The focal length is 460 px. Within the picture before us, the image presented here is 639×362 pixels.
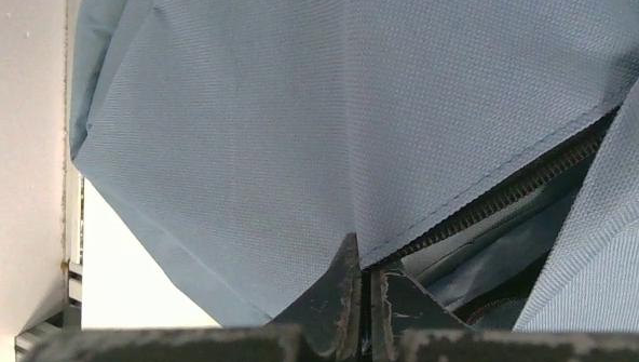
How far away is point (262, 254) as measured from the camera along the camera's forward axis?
22.8cm

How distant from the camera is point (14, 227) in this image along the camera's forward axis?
438 mm

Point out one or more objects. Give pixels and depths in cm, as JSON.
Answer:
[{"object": "open zipper", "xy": [518, 186], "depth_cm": 13.7}, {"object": "bag", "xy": [345, 89], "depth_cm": 18.0}]

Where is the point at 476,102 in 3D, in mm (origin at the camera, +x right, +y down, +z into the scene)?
(51, -26, 147)

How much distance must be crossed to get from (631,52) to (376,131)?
0.09m

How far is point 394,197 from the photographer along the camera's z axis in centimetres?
15.7

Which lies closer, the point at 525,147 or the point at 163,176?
the point at 525,147

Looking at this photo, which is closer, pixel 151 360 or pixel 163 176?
pixel 151 360

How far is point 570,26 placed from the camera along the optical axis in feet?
0.45

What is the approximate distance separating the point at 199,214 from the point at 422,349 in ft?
0.74

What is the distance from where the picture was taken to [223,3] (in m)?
0.23

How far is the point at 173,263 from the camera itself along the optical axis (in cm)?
30.3

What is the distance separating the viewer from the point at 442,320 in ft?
0.26

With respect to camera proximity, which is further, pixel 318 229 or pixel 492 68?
pixel 318 229

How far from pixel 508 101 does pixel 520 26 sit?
0.082ft

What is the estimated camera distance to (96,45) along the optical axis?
0.28m

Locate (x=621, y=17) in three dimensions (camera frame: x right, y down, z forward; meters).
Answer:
(0.093, -0.051, 0.134)

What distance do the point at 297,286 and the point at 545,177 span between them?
0.12 metres
